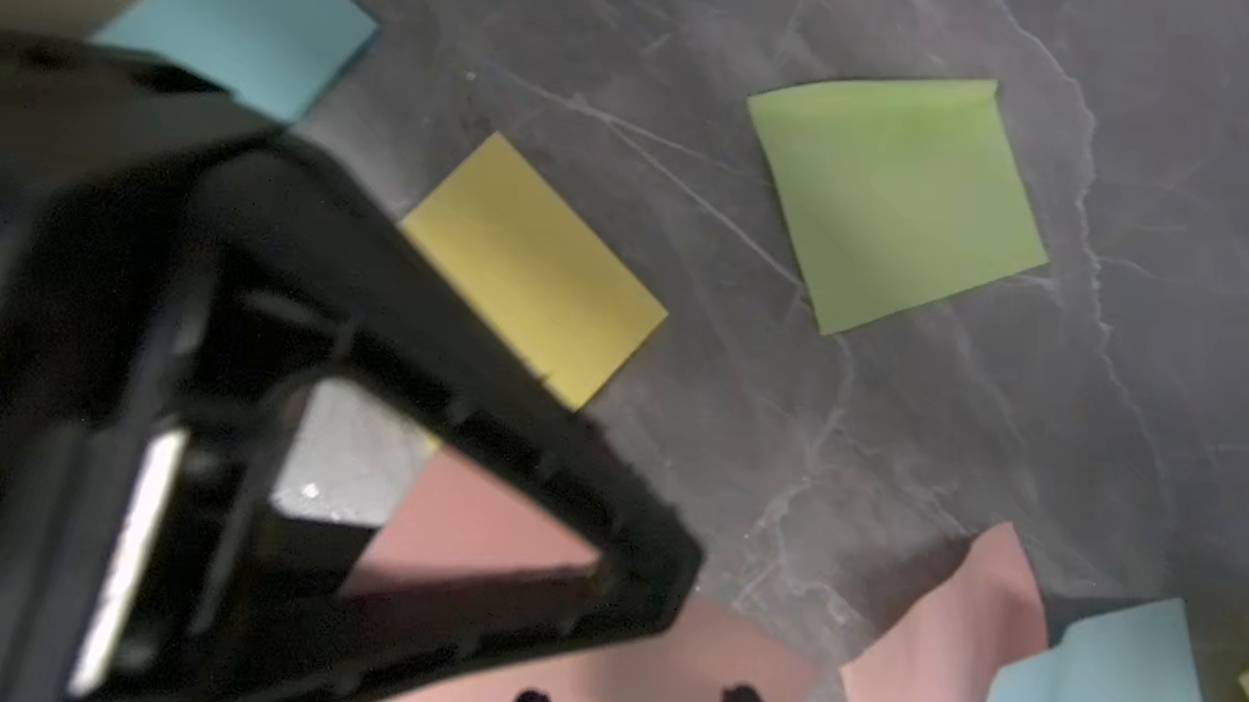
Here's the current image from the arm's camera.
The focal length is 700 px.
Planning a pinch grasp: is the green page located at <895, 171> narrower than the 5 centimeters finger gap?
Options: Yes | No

No

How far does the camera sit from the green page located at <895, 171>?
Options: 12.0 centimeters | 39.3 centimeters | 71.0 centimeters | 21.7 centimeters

21.7 centimeters

